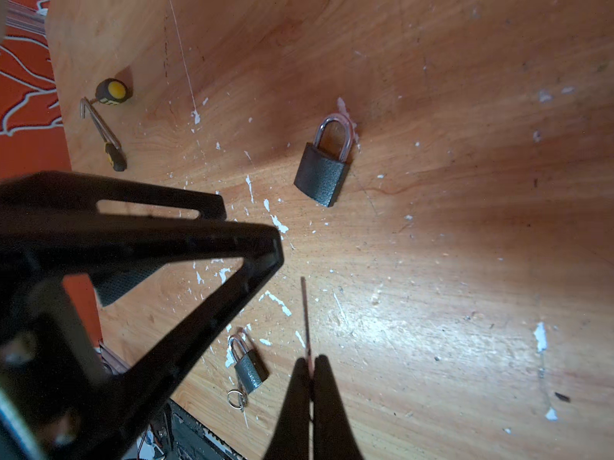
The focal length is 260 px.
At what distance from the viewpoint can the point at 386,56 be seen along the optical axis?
0.136 metres

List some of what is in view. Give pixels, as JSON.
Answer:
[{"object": "key", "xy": [305, 314]}]

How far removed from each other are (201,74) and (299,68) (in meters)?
0.124

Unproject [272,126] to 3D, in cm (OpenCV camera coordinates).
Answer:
(-2.6, -7.4, 19.6)

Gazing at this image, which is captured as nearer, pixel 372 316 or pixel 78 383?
pixel 78 383

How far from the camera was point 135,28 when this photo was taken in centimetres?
31.4

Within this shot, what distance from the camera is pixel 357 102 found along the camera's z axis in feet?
0.494

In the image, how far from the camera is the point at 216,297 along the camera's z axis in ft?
0.289

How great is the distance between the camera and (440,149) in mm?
127

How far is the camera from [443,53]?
0.392ft

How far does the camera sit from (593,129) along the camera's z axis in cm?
9.4

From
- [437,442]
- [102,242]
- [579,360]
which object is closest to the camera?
[102,242]

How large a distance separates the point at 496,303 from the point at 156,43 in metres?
0.384

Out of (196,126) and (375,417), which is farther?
(196,126)

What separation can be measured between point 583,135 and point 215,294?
0.148m

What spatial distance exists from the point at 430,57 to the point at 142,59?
13.46 inches

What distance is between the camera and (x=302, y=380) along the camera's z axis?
0.080 meters

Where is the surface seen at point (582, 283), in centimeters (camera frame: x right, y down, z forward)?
(11.1, 2.0, 10.2)
